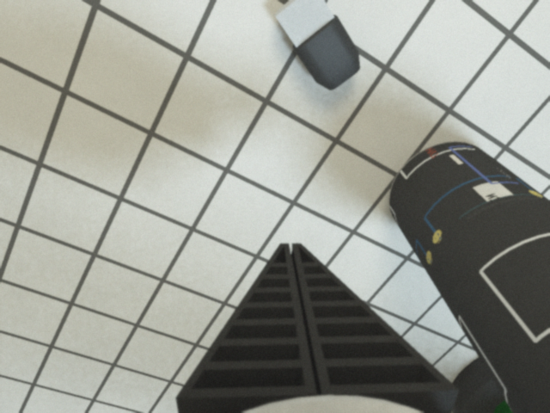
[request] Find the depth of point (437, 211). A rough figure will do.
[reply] 16 centimeters
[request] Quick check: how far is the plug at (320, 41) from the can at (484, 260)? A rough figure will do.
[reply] 10 centimeters
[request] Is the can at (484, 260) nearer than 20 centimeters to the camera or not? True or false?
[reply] True
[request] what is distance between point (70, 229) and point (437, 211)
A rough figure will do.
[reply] 17 centimeters
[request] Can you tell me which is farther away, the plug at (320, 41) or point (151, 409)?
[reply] Point (151, 409)
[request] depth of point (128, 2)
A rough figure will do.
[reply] 16 centimeters
